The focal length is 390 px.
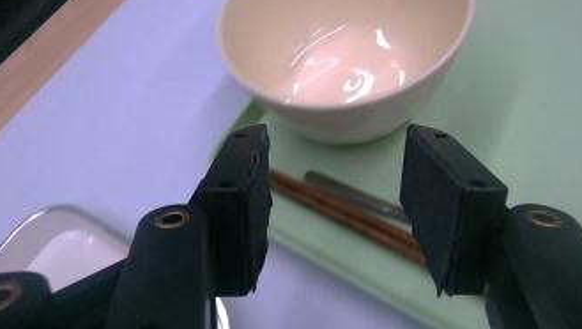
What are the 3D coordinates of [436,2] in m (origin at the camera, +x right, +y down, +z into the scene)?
(0.077, -0.085, 0.199)

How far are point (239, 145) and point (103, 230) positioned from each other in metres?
0.155

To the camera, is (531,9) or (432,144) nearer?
(432,144)

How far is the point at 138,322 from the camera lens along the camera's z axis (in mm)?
55

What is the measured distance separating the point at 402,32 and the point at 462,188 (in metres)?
0.173

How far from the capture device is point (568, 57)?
0.709 ft

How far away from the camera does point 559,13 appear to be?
233 mm

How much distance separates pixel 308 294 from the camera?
18.7 cm

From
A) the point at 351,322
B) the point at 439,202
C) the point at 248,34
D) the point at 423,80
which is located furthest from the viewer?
the point at 248,34

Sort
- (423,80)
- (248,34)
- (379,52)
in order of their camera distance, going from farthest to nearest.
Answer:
1. (379,52)
2. (248,34)
3. (423,80)

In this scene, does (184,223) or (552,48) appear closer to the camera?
(184,223)

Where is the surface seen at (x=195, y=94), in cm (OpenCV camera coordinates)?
(-6.6, -4.8, 27.1)

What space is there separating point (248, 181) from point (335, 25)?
18.6cm

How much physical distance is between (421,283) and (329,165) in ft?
0.262

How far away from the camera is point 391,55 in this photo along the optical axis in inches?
9.13

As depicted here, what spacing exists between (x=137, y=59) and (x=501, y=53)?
0.849ft

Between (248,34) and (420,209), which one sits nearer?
(420,209)

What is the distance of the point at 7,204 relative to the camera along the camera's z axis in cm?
26.2

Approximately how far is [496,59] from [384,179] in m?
0.106

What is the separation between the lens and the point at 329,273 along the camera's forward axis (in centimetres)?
19.0

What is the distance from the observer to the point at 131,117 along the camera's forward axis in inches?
10.81

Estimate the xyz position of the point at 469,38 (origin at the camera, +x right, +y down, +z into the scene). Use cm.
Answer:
(11.4, -8.1, 23.9)

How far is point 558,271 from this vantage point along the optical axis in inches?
2.35
